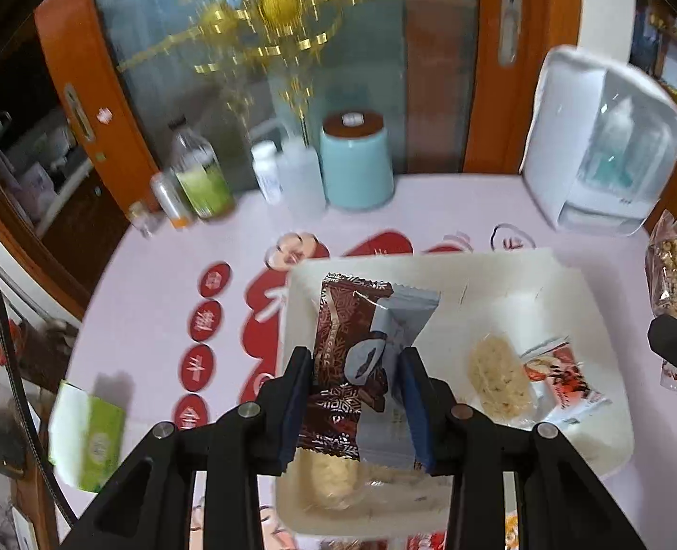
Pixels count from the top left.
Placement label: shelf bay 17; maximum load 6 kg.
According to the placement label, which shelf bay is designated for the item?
The designated location is shelf bay 17.
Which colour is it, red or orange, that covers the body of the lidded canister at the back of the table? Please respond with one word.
Teal
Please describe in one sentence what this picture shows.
A black gripper holds a brown and silver wrapped packet above a white tray containing other packaged items, on a pale pink table with red printed designs, with bottles and a canister standing at the back.
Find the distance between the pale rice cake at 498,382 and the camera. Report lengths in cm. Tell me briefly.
Close to 22.2 cm.
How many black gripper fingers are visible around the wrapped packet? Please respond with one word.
Two
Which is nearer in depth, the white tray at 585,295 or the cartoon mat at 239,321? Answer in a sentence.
The white tray is closer.
